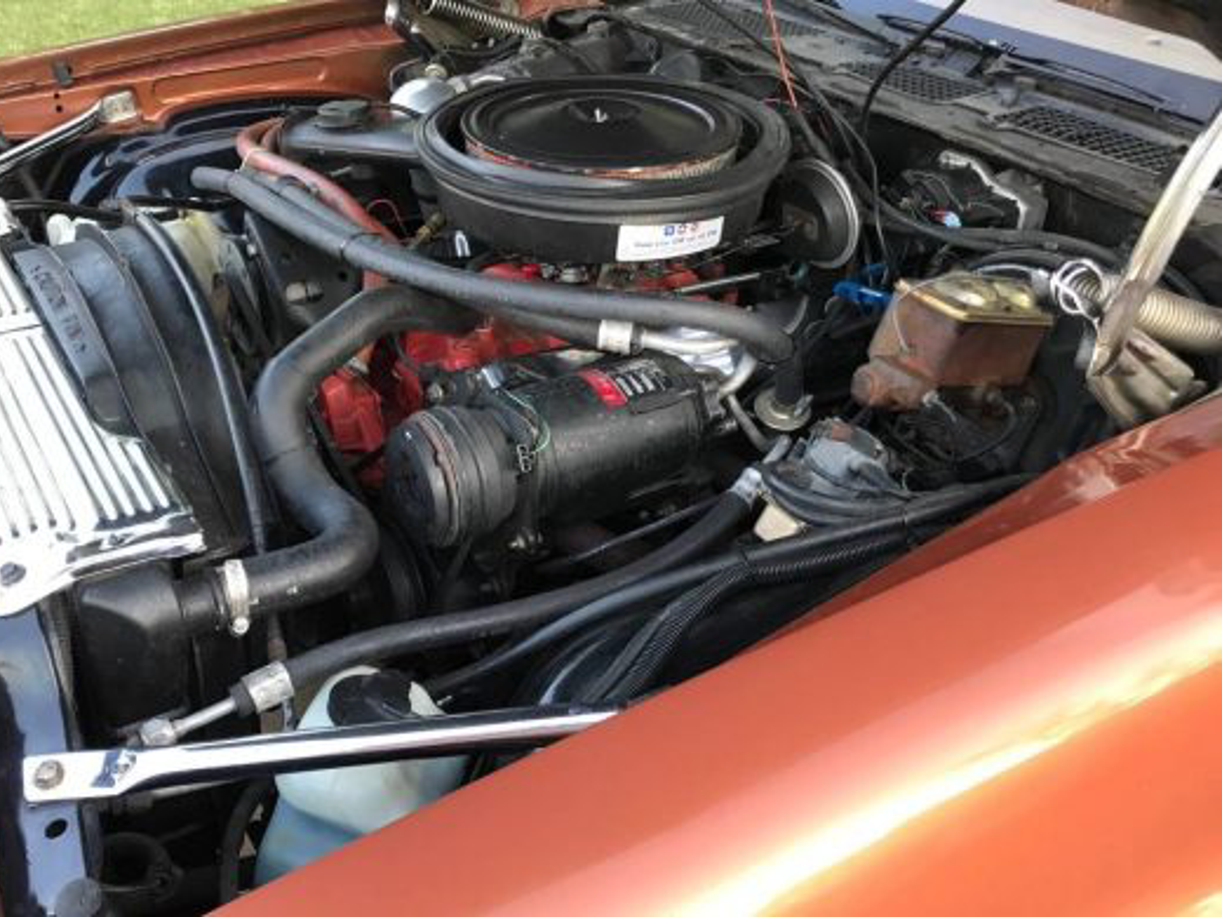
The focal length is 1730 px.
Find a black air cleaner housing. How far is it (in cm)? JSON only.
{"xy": [602, 165], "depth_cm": 170.1}
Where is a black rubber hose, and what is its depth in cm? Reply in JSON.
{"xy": [485, 285], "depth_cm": 167.1}
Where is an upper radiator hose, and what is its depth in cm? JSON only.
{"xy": [304, 462], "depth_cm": 160.5}
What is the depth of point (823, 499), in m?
1.606
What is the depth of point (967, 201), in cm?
188.8
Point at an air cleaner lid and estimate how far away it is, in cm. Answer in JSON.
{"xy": [605, 130], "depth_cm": 178.5}
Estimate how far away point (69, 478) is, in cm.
146.0
